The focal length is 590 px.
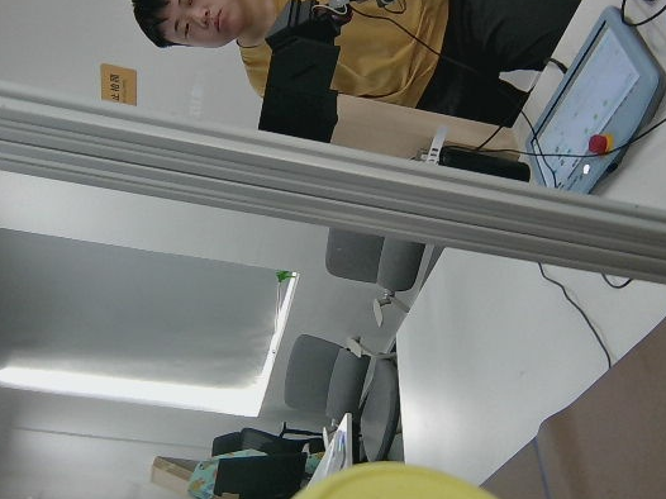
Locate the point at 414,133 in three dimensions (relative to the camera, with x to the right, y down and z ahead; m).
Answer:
(0.168, -0.238, 1.192)

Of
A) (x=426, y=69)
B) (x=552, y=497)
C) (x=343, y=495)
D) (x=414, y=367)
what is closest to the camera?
(x=343, y=495)

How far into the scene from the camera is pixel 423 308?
1659 mm

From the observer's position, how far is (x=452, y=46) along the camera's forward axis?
4.747ft

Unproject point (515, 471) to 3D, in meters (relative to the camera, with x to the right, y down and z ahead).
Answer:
(0.265, 0.321, 0.858)

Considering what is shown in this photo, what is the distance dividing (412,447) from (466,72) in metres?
0.986

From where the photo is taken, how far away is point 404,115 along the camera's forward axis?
1.205m

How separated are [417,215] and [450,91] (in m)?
1.123

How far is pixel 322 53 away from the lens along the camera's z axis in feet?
3.435

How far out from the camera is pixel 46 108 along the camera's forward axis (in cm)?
40.1

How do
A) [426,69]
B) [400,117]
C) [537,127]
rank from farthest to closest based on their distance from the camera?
[426,69] > [400,117] > [537,127]

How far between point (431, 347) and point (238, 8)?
3.245 ft

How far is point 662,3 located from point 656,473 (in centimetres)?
64.8

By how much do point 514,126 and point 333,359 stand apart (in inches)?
87.12

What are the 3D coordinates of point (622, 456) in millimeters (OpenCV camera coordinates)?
(318, 228, 650)

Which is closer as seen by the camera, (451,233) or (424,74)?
(451,233)

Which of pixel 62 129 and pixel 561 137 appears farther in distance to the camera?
pixel 561 137

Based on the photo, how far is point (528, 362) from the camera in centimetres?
106.7

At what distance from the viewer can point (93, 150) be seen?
416 mm

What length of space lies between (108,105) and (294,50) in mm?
688

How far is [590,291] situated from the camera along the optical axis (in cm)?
91.8

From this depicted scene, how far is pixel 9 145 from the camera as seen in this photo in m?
0.413

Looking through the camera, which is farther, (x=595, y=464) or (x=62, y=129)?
(x=595, y=464)
